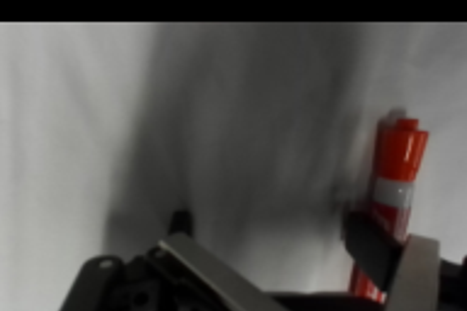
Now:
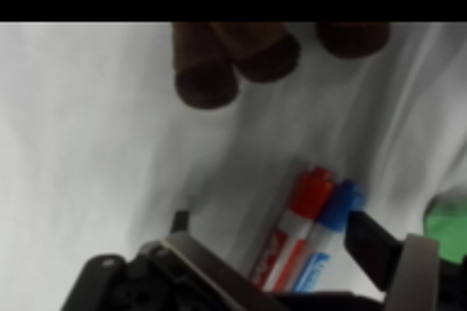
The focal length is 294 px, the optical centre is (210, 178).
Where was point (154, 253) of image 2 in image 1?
on the gripper
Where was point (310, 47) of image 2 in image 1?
out of view
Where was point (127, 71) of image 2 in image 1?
out of view
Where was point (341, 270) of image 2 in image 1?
out of view
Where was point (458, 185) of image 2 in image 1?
out of view
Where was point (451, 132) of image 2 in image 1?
out of view
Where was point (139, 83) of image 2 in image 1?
out of view
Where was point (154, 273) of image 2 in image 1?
on the gripper
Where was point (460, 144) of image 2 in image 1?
out of view
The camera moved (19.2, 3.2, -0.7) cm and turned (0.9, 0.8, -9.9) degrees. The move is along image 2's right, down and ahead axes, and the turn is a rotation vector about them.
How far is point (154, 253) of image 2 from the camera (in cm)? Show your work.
Same point in image 1: it moves with the camera, so can't triangulate
Depth by eye ~ 10.6 cm
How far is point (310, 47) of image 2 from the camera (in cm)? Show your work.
Same point in image 1: out of view, so can't triangulate
Depth by eye ~ 15.2 cm
